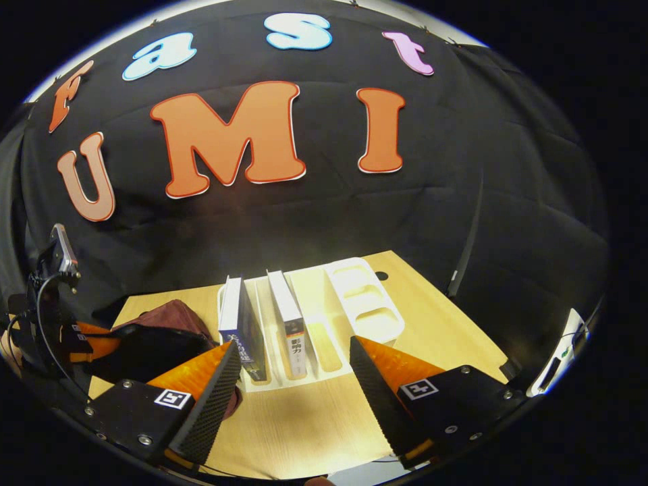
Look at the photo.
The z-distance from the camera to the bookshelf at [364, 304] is 41.7 cm.
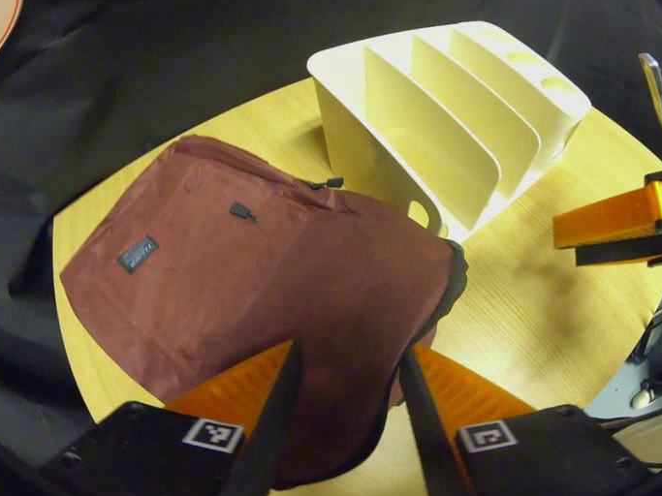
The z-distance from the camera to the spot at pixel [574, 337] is 29.3 cm.
